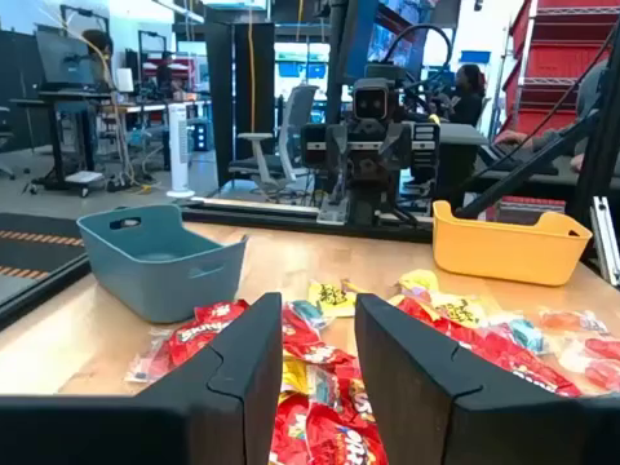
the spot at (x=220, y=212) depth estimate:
0.816 meters.
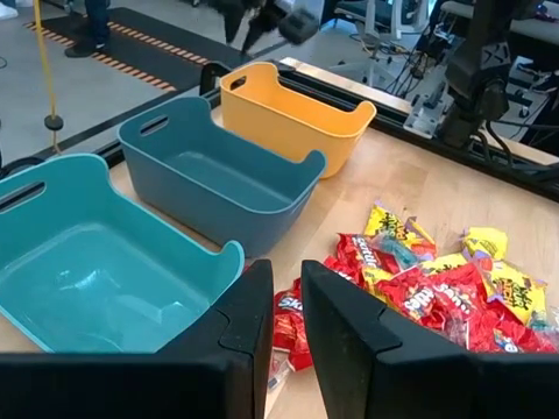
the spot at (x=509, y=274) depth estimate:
0.435 meters.
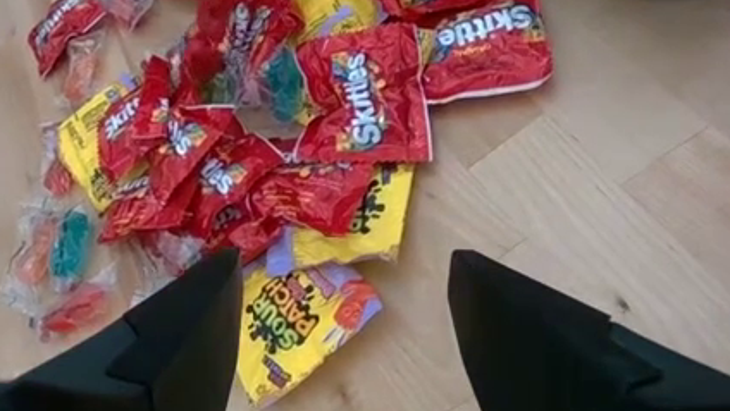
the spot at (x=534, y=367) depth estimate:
0.081 meters.
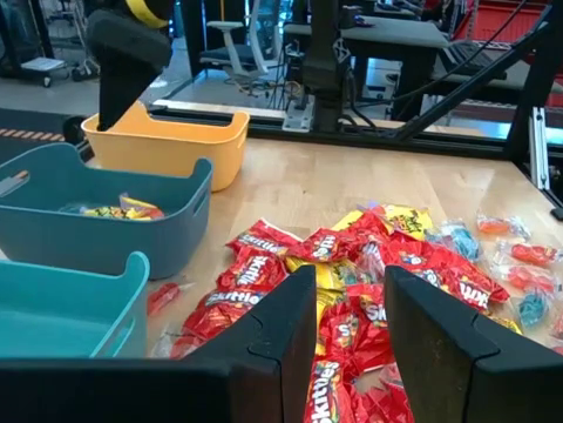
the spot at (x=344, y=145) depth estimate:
0.710 meters.
